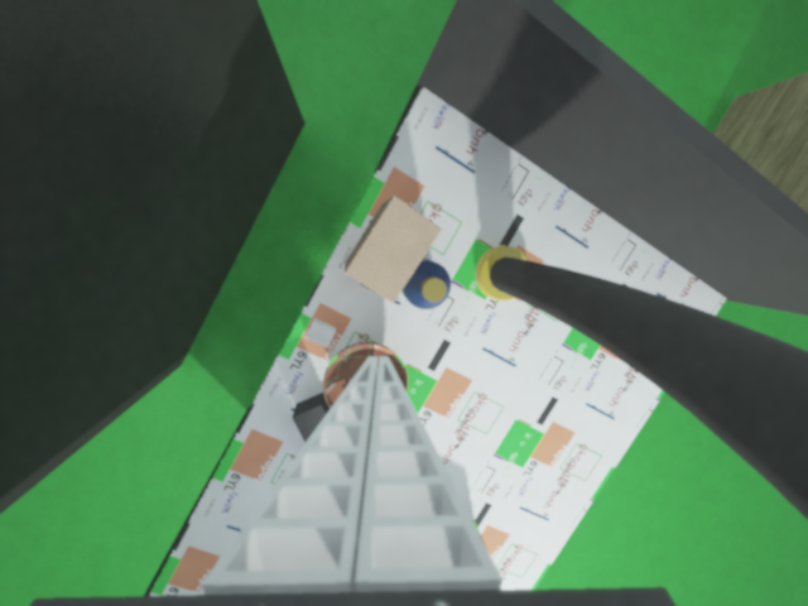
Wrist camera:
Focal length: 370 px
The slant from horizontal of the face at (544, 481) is 0 deg.
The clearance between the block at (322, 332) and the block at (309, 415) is 83 mm.
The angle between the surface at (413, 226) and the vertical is 90 deg.
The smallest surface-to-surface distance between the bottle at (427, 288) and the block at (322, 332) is 118 mm.
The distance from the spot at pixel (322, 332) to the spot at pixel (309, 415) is 129 mm.
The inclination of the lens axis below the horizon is 76 deg.
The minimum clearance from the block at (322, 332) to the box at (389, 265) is 98 mm.
